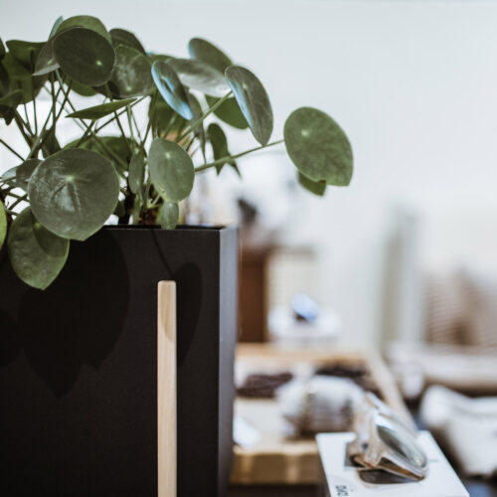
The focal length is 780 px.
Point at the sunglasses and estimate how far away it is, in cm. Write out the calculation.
Pixel: (386, 442)
Edges: (357, 411), (419, 479)
Apparent size = √((419 - 357)² + (479 - 411)²) = 92 px
Physical size ≈ 11.0 cm
Depth = focal length · physical size / apparent size = 780 · 11.0 / 92 = 93.3 cm
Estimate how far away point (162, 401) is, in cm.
85.1
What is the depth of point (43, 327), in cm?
85.9
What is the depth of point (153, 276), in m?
0.852
